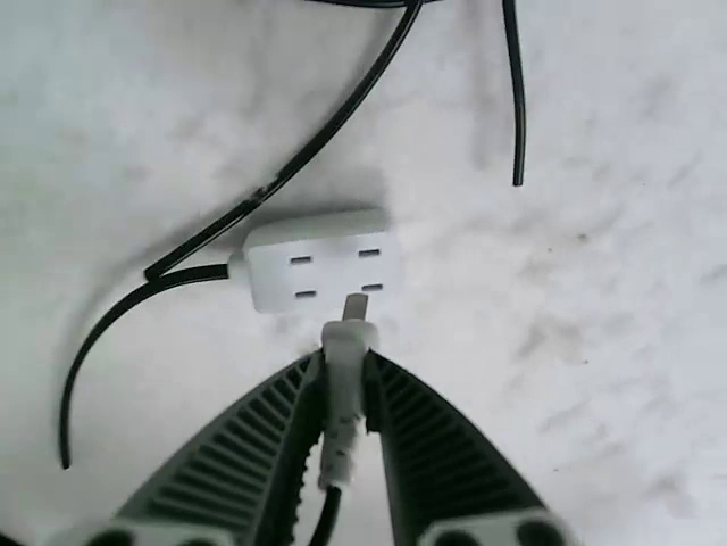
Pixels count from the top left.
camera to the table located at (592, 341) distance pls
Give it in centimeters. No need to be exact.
21 centimeters

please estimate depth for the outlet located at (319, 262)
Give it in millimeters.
177 millimeters

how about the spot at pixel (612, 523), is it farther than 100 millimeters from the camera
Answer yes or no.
yes

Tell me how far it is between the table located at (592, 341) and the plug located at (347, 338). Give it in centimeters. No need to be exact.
13 centimeters

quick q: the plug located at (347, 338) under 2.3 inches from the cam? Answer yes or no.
no

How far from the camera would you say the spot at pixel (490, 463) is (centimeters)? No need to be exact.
9 centimeters

